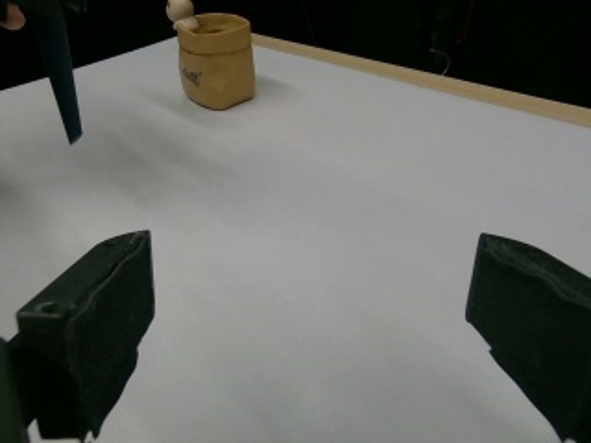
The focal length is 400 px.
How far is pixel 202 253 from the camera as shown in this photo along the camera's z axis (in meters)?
0.256

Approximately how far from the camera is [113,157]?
354 millimetres

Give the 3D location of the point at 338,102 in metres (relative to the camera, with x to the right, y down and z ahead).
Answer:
(0.044, -0.123, 0.418)

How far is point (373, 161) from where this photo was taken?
33.0 cm

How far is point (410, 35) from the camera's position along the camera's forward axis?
60.66 inches

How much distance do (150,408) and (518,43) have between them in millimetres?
1617

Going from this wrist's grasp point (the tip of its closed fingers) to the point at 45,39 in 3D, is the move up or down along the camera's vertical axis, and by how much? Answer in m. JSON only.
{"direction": "up", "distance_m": 0.102}

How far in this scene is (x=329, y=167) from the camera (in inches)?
12.87

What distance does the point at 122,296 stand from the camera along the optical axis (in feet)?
0.247

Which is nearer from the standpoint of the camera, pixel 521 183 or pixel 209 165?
pixel 521 183

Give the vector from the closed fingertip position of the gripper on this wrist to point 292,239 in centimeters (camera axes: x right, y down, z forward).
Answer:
(-0.4, 0.5, 15.1)

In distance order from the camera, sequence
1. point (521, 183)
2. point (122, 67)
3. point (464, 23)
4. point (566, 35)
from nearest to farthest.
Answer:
point (521, 183) → point (122, 67) → point (566, 35) → point (464, 23)

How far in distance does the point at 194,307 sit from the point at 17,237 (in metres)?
0.156

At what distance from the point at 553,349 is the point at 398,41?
1.665 m

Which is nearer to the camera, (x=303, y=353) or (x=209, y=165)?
(x=303, y=353)

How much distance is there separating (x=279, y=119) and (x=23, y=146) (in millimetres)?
255

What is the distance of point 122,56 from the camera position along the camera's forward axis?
1.881ft

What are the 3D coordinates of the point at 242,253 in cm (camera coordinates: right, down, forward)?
(-3.4, 2.1, 25.5)

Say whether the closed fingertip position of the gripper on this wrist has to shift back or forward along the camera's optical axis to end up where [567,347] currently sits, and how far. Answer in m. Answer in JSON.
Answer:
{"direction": "back", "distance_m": 0.044}

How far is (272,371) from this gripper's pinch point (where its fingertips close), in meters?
0.105

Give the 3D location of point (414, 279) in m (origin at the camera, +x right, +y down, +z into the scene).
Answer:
(0.067, 0.033, 0.234)

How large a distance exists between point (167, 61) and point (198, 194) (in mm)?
329

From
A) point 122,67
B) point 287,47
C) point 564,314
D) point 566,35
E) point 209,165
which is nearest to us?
point 564,314

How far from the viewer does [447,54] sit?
5.322ft

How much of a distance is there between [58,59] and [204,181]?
135 mm

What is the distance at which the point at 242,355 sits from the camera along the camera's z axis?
0.200 m

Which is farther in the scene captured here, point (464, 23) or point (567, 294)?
point (464, 23)
